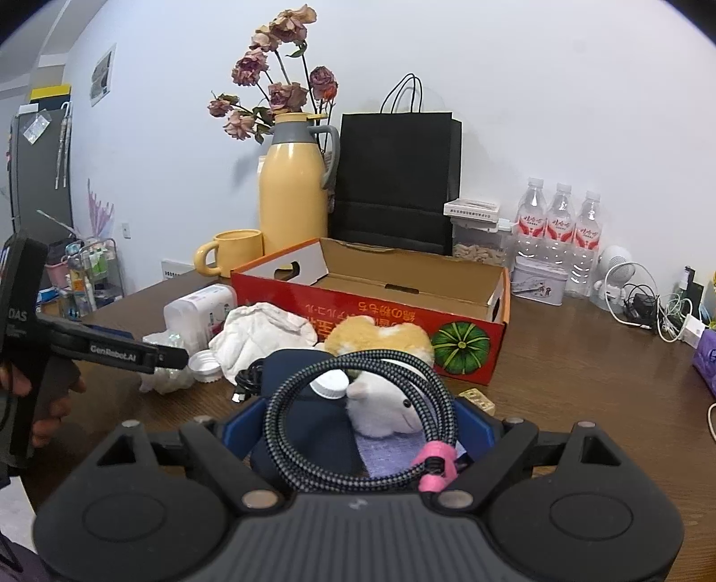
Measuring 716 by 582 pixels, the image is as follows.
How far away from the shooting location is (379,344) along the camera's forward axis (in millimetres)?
291

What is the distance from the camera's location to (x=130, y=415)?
0.250 m

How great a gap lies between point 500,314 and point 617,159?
1.731 ft

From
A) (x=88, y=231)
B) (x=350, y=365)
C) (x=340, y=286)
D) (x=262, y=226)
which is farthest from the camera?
(x=88, y=231)

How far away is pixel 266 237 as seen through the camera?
2.061 ft

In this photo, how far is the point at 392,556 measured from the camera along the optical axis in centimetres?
4.1

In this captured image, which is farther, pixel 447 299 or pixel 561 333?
pixel 447 299

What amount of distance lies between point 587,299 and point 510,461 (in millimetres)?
700

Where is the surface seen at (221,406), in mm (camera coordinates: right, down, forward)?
(-124, 75, 276)

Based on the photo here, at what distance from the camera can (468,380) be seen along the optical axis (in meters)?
0.326

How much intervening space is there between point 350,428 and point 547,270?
1.609 ft

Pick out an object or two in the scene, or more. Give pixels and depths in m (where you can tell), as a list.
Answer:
- navy pouch [313,430]: 0.220 m
- open red cardboard box [372,314]: 0.339 m
- yellow-and-white plush toy [381,336]: 0.297 m
- coiled black-and-white braided cable [287,430]

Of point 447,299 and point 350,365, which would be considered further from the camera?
point 447,299

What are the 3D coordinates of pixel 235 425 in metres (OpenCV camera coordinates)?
(-0.043, 0.036, 0.107)

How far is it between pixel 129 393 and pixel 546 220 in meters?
0.740

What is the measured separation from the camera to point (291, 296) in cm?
37.2

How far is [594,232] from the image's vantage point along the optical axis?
1.723 feet

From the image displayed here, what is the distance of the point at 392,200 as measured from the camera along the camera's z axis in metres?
0.650
